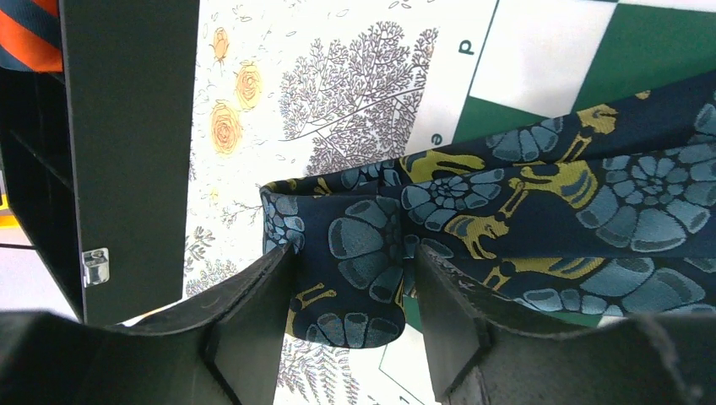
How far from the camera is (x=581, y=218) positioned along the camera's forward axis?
0.117 metres

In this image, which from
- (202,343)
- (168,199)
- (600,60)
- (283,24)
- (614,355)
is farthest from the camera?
(168,199)

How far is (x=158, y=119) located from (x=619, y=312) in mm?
282

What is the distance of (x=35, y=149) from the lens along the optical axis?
33.5cm

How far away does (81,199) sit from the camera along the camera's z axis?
9.30 inches

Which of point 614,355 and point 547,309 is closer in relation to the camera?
point 614,355

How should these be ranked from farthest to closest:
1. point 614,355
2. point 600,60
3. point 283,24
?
point 283,24 → point 600,60 → point 614,355

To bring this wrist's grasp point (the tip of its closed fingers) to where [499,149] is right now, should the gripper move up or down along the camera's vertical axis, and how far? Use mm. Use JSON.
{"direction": "up", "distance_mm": 39}

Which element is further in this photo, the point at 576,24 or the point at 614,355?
the point at 576,24

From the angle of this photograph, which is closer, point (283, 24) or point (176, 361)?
point (176, 361)

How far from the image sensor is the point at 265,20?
8.16 inches

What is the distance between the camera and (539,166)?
12.3 centimetres

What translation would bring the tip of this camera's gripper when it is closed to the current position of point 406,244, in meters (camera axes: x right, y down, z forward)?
(0.023, -0.002, 0.012)

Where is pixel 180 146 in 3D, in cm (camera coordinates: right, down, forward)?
(-13.7, -4.6, 27.6)

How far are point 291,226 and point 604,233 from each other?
108 mm

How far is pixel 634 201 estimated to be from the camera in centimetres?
10.7

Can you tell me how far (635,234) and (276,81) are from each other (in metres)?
0.185

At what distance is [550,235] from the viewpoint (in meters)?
0.124

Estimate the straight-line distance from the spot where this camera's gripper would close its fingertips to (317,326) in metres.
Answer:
0.033

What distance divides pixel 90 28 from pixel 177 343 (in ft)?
0.748

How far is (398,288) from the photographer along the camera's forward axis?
14.4cm

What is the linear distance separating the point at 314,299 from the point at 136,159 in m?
0.193

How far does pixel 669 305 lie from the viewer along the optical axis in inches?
4.37

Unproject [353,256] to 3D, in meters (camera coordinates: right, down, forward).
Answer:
(-0.002, 0.019, 0.137)

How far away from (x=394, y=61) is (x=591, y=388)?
0.482 ft

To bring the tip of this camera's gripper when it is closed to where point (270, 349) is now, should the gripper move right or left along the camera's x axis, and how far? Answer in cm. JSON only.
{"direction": "left", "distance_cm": 2.4}

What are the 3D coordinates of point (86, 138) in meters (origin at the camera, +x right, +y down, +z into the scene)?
(-0.170, -0.042, 0.223)
